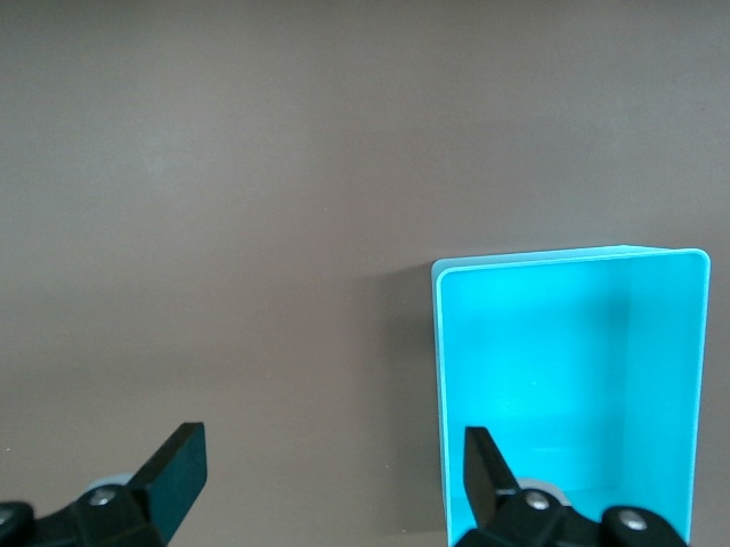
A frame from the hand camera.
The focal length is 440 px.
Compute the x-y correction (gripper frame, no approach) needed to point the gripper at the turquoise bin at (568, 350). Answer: right: 0.246 m; down: 0.067 m
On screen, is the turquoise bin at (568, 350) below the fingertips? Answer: no
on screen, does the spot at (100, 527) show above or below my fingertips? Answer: below
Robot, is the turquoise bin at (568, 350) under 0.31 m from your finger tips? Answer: no
